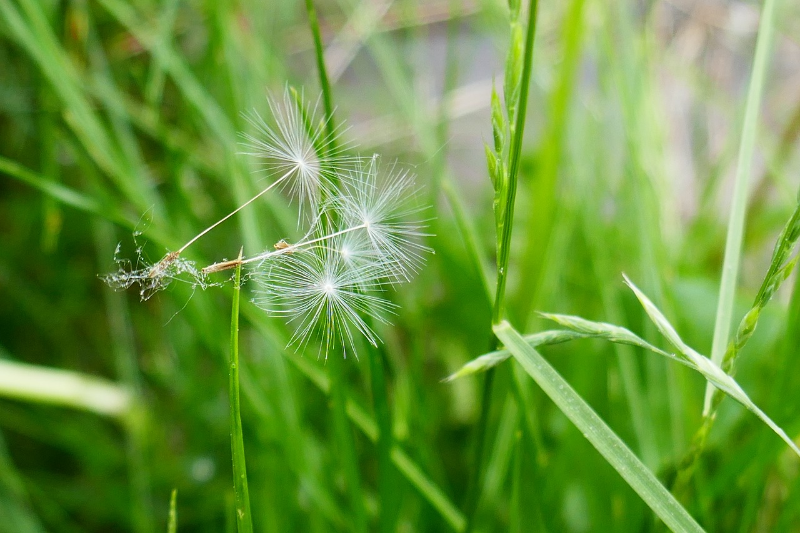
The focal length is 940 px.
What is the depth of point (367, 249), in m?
0.09
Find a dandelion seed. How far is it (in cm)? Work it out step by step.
Location: (324, 297)
Endpoints: (257, 273), (386, 319)
Apparent span = sqrt((386 - 257)**2 + (319 - 273)**2) = 137 px
Actual span ~ 1.3 cm
Depth = focal length * actual span / apparent span = 940 * 1.3 / 137 = 8.9 cm
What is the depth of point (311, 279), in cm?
8.9
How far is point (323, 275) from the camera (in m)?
0.09
